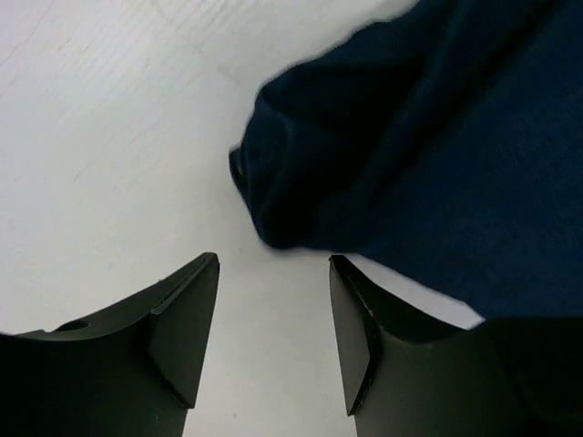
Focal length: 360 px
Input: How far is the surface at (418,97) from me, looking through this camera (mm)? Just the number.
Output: 147
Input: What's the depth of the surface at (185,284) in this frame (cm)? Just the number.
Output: 10.6
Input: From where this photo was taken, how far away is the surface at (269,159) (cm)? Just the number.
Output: 17.5
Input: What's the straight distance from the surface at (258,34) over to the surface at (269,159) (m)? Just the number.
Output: 0.059
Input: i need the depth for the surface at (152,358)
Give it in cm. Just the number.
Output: 7.9
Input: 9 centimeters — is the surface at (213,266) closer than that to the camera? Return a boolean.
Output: false
